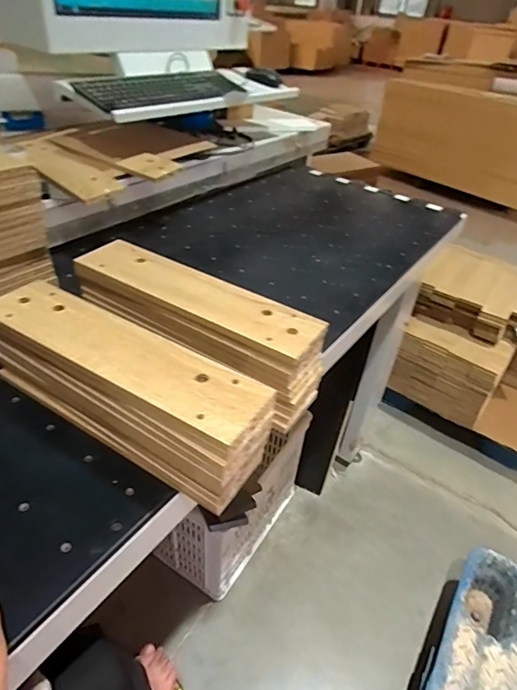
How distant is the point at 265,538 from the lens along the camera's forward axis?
1.389 meters

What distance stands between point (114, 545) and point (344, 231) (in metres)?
0.849

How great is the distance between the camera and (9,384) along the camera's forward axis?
1.980ft

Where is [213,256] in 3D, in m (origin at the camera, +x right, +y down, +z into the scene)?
(-0.095, -0.185, 0.942)

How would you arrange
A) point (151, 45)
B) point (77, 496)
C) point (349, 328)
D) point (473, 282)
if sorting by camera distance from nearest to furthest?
1. point (77, 496)
2. point (349, 328)
3. point (151, 45)
4. point (473, 282)

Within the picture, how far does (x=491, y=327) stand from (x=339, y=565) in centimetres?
93.5

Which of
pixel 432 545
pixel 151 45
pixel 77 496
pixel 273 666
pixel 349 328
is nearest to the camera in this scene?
pixel 77 496

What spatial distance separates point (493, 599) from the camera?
1282 millimetres

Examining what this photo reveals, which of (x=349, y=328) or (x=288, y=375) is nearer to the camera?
(x=288, y=375)

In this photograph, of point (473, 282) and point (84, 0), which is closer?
point (84, 0)

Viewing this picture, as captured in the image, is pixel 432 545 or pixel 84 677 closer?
pixel 84 677

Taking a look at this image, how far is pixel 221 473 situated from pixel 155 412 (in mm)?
90

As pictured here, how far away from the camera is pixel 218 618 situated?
122.2cm

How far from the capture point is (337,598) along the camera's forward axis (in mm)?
1306

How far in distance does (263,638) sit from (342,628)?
0.223 m

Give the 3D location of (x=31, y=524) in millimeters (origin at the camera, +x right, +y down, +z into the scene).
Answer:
(-234, 185, 463)

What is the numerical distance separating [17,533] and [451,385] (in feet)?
4.795

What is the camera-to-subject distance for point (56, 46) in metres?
0.884

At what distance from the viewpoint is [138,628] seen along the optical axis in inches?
46.64

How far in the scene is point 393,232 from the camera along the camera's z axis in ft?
3.600

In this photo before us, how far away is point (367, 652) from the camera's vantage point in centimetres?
120.3

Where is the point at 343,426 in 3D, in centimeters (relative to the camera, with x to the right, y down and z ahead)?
(27.3, 26.1, 144.9)

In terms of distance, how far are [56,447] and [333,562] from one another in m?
1.111
